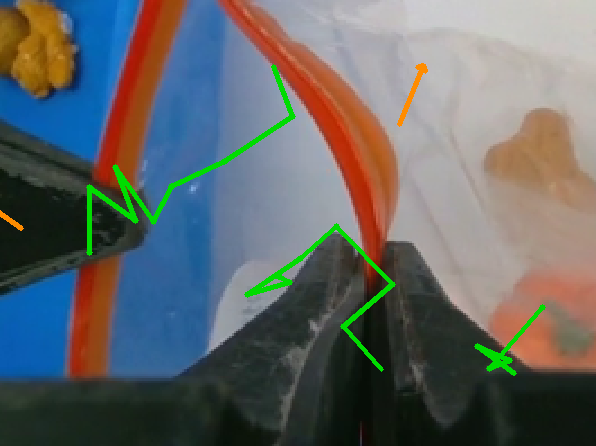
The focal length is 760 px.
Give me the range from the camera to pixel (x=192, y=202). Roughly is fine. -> Approximately 51 centimetres
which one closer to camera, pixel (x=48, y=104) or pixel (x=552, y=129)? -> Pixel (x=552, y=129)
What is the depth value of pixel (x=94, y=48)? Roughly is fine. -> Approximately 64 centimetres
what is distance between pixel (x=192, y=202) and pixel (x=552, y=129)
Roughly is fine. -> Approximately 24 centimetres
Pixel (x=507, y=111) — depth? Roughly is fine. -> Approximately 42 centimetres
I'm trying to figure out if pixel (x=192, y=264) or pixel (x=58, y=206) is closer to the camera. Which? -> Pixel (x=58, y=206)
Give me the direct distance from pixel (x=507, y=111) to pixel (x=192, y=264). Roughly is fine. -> Approximately 22 centimetres
